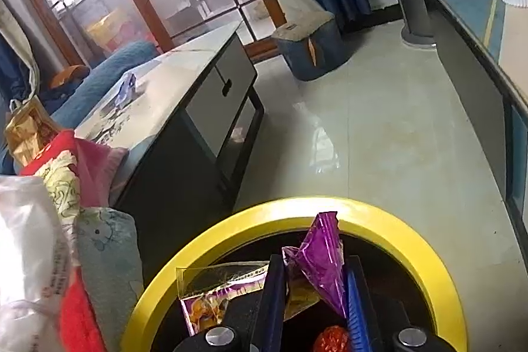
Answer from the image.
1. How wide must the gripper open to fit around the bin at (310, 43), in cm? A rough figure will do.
Probably around 28 centimetres.
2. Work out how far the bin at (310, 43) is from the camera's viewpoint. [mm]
About 1519 millimetres from the camera.
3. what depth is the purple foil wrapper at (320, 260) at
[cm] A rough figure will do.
I'd say 11 centimetres.
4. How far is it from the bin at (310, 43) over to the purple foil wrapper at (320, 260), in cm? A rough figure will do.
Approximately 154 centimetres.
